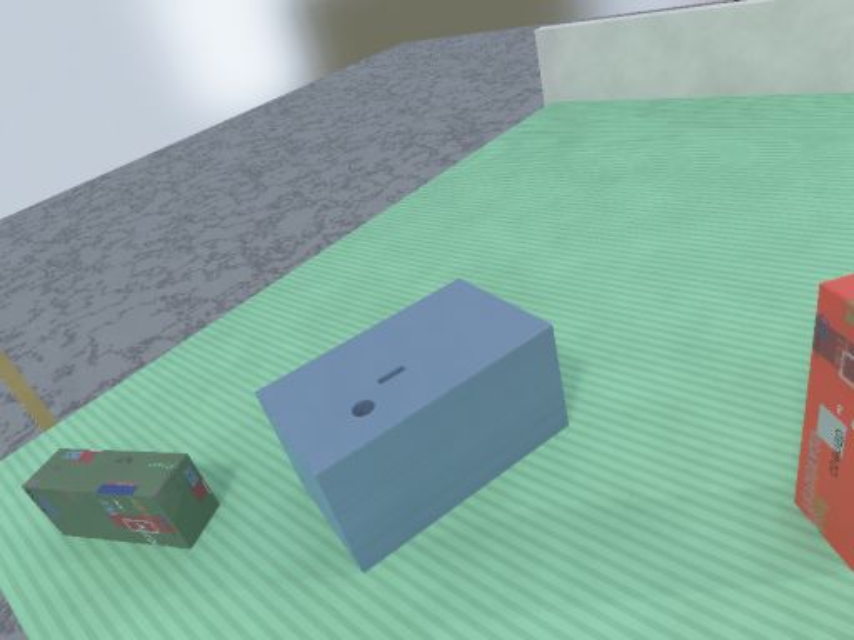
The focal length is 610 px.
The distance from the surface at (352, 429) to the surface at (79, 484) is 7 inches.
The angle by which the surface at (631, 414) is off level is 0 deg.
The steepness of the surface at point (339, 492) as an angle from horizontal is 90 deg.
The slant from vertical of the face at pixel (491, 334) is 90 deg.
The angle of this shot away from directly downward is 58 deg.
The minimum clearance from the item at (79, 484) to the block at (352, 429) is 2 inches.
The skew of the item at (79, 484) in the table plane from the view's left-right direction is 16 deg.
